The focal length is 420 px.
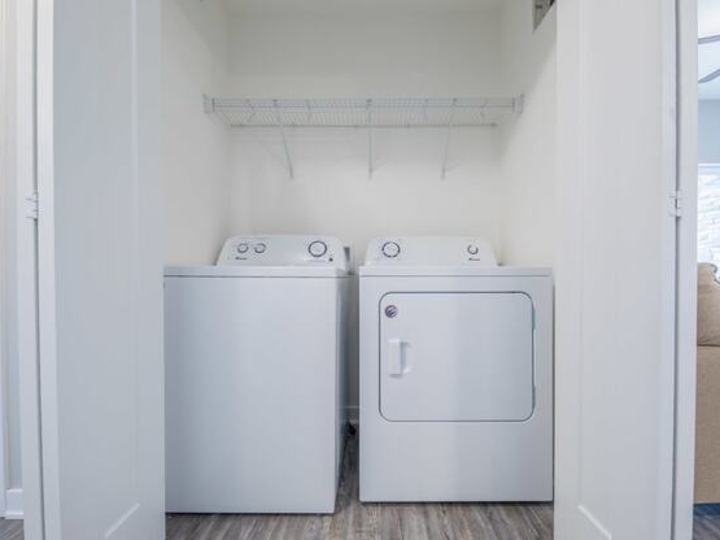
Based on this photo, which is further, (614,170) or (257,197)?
(257,197)

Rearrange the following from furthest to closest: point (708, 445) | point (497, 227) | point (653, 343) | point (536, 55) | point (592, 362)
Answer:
point (497, 227), point (536, 55), point (708, 445), point (592, 362), point (653, 343)

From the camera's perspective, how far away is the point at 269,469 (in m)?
1.49

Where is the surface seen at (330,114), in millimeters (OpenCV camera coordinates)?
(-162, -849, 2282)

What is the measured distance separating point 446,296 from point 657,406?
0.77m

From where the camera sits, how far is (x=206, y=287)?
1.50 meters

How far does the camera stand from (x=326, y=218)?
2.38 m

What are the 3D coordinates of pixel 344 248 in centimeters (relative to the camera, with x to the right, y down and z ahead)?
(-8, -12, 223)

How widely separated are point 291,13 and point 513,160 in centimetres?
147

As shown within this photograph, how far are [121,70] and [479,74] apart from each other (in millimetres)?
1867

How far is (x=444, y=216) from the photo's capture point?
2350 millimetres

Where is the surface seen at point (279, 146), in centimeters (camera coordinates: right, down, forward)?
(-45, -70, 236)

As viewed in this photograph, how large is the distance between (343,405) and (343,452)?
0.90 ft

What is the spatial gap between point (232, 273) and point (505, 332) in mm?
1027

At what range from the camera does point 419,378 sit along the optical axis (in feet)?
5.08

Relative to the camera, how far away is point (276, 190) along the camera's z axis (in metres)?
2.38

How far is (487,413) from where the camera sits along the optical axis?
1540 mm

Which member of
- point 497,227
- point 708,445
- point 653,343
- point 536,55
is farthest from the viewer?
point 497,227

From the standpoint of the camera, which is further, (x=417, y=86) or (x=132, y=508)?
(x=417, y=86)

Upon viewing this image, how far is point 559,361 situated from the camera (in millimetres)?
1259

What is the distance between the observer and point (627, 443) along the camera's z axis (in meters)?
0.96

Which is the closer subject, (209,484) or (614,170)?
(614,170)

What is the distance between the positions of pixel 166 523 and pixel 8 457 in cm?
62
